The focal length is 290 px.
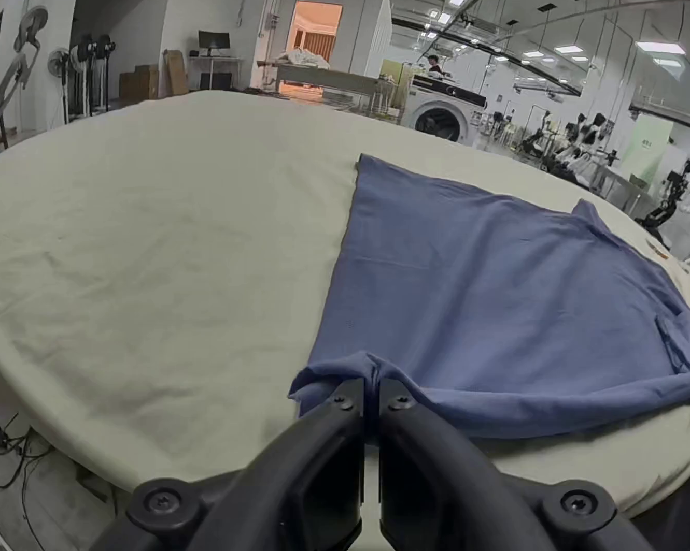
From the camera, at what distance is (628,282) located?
1.103ft

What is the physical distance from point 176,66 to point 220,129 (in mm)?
5510

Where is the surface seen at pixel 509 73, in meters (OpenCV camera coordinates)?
(4.432, -5.543, 5.901)

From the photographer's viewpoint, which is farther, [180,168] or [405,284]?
[180,168]

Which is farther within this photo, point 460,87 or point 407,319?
point 460,87

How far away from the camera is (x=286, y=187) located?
1.154ft

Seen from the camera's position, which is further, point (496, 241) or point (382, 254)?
point (496, 241)

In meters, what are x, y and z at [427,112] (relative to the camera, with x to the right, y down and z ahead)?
(0.607, -1.234, 1.928)

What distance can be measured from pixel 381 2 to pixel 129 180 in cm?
740.4

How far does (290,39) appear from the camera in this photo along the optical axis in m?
5.317

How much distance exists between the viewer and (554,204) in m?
0.606

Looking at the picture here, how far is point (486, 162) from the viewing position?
803 mm

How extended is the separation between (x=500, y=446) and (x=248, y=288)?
19.3cm

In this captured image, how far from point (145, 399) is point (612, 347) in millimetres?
399

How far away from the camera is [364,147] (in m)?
0.582

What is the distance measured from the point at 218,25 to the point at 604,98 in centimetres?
883.7

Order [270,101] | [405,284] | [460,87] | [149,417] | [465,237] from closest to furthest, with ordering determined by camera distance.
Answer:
[149,417] < [405,284] < [465,237] < [270,101] < [460,87]

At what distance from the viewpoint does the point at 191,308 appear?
0.184 meters

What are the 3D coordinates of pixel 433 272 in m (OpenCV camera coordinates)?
(0.081, -0.003, 0.263)

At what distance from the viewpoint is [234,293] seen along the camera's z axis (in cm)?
20.3

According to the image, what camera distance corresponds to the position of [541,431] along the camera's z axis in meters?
0.127

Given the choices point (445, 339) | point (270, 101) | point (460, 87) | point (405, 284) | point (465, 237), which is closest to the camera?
point (445, 339)

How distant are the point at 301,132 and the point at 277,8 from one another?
7258 mm
